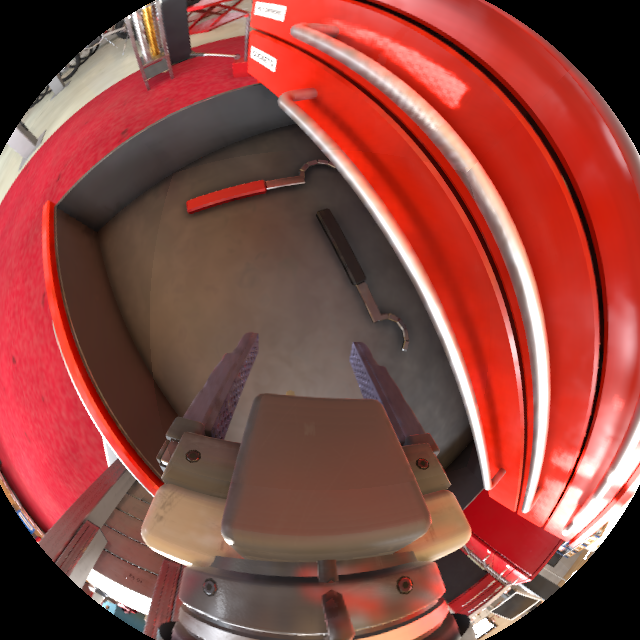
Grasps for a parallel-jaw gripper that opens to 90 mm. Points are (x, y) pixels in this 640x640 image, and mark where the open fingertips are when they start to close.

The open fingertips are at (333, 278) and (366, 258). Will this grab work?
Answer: Yes

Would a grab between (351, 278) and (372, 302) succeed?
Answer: No

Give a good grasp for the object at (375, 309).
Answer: [[348, 293], [370, 277]]

